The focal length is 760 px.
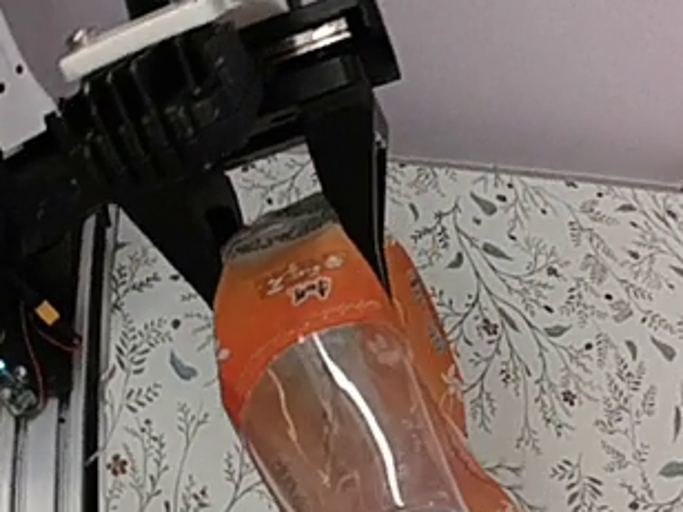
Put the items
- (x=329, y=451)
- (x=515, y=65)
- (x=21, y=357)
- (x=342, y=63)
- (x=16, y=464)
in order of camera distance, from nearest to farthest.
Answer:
(x=329, y=451)
(x=342, y=63)
(x=16, y=464)
(x=21, y=357)
(x=515, y=65)

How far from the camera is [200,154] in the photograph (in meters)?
0.140

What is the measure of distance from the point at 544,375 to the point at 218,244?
0.459 meters

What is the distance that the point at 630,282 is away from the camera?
0.713 metres

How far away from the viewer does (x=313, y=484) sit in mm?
142

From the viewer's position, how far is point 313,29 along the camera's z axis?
0.675ft

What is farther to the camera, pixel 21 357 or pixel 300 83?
pixel 21 357

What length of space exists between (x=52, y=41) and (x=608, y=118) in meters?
0.592

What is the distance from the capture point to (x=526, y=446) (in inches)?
22.20

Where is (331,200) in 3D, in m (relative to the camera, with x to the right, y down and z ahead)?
(-0.003, -0.016, 0.213)

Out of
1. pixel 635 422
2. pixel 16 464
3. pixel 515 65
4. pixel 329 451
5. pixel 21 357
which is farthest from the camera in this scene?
pixel 515 65

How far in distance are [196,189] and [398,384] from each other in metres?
0.095

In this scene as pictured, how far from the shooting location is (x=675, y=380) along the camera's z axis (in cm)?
64.5

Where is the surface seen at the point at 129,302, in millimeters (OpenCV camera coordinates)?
(-163, 36, 566)

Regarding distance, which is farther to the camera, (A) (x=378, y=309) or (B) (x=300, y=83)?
(B) (x=300, y=83)

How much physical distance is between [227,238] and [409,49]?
52.4 centimetres

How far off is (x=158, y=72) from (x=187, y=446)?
1.334ft

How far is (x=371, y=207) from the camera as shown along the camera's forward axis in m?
0.213

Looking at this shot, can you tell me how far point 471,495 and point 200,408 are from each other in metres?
0.416

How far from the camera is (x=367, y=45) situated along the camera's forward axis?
211 millimetres

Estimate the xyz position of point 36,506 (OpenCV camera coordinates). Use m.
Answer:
(-0.200, 0.162, 0.447)

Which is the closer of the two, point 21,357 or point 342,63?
point 342,63

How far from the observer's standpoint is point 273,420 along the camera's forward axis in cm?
15.2
